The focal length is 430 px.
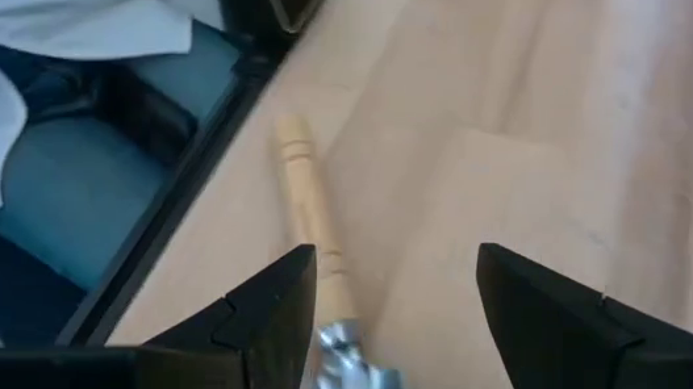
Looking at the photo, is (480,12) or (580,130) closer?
(580,130)

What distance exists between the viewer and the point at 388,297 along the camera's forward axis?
0.153 m

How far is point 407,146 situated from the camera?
181mm

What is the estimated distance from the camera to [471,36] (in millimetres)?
205

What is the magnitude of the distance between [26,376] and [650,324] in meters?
0.078

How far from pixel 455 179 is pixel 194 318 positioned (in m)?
0.125

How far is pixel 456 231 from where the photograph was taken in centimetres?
16.0

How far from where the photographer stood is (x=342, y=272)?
157 millimetres

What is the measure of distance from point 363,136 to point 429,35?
0.067m

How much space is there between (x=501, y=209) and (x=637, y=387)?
111 mm

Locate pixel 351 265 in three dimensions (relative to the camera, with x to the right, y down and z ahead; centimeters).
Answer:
(0.2, 2.7, 16.0)

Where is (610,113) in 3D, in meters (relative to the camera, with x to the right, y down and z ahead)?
(0.110, -0.034, 0.173)

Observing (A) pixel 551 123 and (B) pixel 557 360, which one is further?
(A) pixel 551 123

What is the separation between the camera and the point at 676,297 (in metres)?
0.137

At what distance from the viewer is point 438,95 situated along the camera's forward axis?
191 millimetres

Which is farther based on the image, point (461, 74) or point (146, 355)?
point (461, 74)

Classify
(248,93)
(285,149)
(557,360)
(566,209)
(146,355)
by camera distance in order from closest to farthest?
1. (146,355)
2. (557,360)
3. (566,209)
4. (285,149)
5. (248,93)

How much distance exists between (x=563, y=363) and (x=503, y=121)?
128 mm

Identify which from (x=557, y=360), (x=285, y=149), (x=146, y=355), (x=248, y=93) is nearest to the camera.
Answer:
(x=146, y=355)

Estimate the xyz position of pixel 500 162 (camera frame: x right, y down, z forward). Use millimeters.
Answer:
(62, -13, 170)

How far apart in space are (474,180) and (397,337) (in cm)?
6.8

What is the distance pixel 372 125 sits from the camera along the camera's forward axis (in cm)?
18.9

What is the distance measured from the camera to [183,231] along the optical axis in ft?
0.587
